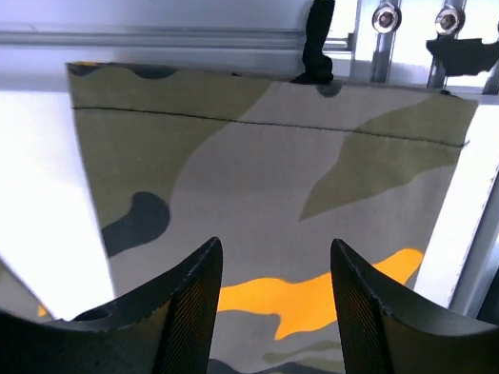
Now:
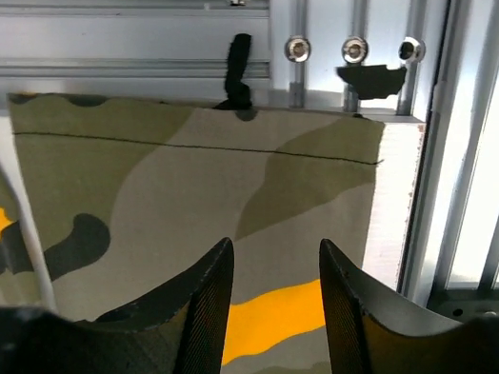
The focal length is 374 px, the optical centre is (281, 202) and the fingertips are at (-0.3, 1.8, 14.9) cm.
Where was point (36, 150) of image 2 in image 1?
[97, 126]
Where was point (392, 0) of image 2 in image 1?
out of view
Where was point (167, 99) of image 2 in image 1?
[239, 71]
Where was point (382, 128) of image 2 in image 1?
[474, 109]
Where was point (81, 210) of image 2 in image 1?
[141, 188]
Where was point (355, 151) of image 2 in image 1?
[441, 132]
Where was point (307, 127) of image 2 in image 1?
[392, 106]
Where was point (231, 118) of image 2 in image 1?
[312, 94]
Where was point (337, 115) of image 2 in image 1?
[426, 93]
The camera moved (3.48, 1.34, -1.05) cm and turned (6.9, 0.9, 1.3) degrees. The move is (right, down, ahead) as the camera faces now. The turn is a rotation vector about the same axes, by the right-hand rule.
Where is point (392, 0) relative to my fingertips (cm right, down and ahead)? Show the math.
In image 1: out of view, so can't triangulate
Depth by eye ≈ 18.4 cm
Right of the camera ≈ 5.5 cm
Down from the camera ≈ -10.1 cm
Offset = (right, down, depth) - fingertips = (5.5, -10.1, 18.4) - (-0.3, 1.8, 14.9) = (5.8, -11.9, 3.5) cm
Between the fingers? no
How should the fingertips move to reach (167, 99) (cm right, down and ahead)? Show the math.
In image 1: (239, 71)
Lens distortion: small
With the camera's turn undone = (239, 71) rotated by (-6.9, -0.9, -1.3) degrees = (232, 121)
Disparity in x = 232 - 167 = 65 px
Pixels from centre = 232 - 281 = -49 px
Depth = (focal length · move right - pixels from centre · move ahead) / disparity = (374 · 3.48 - (-49) · (-1.05)) / 65 = (1301.52 - 51.45) / 65 = 1250.07 / 65 = 19.2 cm
Right of the camera = (x - centre x) · depth / focal length = (167 - 281) · 19.2 / 374 = -5.9 cm
Down from the camera = (y - centre y) · depth / focal length = (99 - 202) · 19.2 / 374 = -5.3 cm
Offset = (right, down, depth) - fingertips = (-5.9, -5.3, 19.2) - (-0.3, 1.8, 14.9) = (-5.6, -7.1, 4.3) cm
Between the fingers? no
